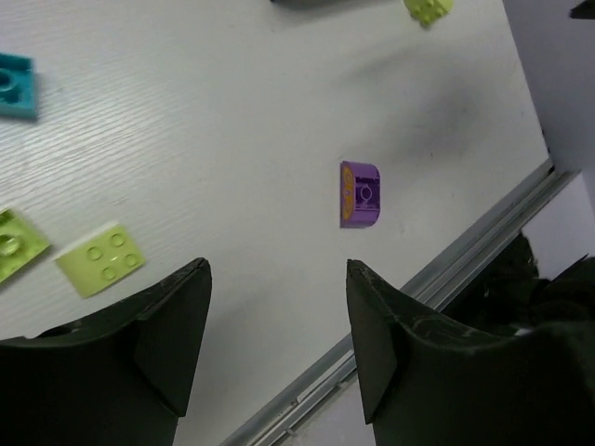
Operator: how far till the fingertips are even with the yellow lego at [424, 16]
Measure in centimeters. No need to be exact.
Robot: 35 centimeters.
Operator: How far left or right of the fingertips is the yellow lego at [424, 16]? Measure in centimeters. No need to be exact.
Robot: 15 centimeters to the right.
